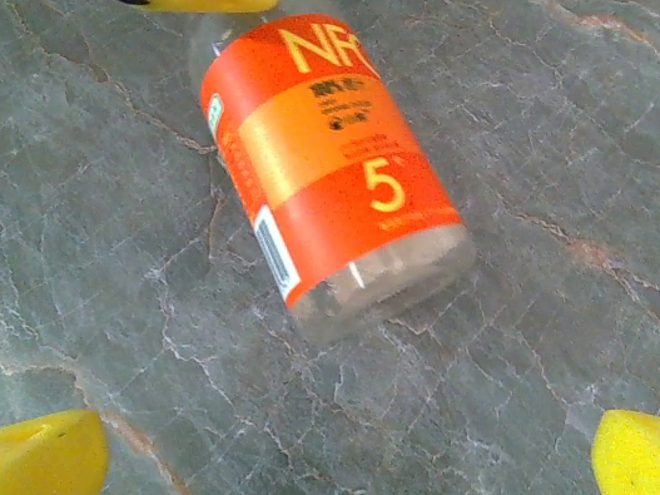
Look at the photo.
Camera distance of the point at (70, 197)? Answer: Approximately 18.4 centimeters.
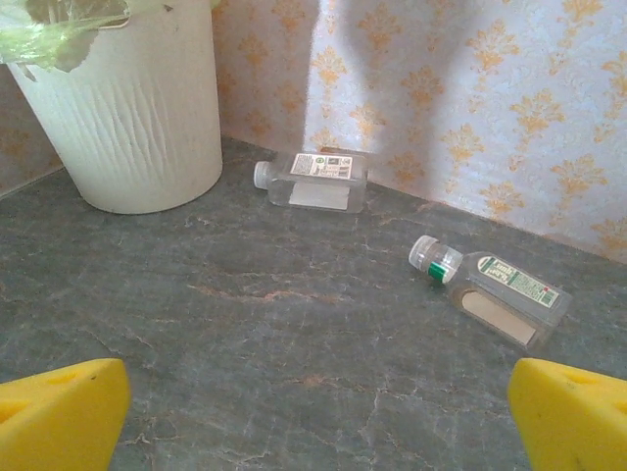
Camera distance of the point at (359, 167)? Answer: Approximately 55.0 centimeters.
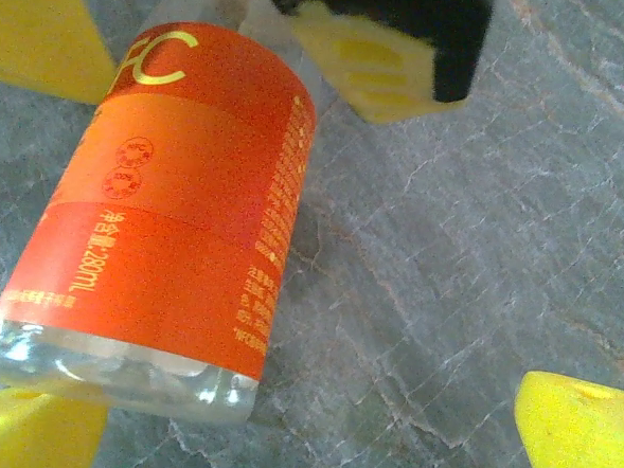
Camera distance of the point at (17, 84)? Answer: Approximately 11.7 centimeters.
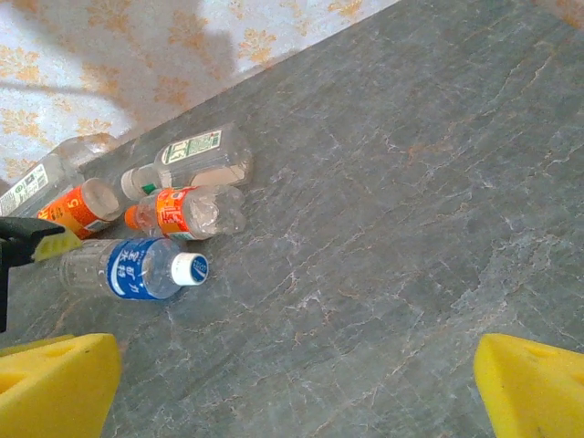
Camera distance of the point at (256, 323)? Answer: Approximately 32.5 centimeters.
